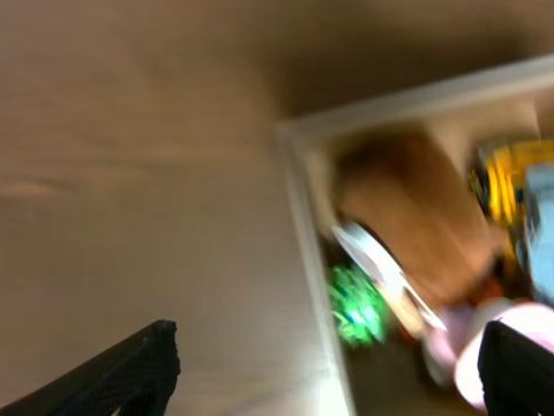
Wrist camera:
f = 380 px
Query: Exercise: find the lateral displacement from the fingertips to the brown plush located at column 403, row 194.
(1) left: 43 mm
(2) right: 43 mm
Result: 2
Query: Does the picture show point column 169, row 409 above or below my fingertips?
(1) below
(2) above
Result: 1
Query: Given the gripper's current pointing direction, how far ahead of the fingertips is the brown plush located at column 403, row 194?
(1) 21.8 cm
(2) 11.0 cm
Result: 2
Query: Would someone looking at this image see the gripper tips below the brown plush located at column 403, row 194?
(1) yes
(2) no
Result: 1
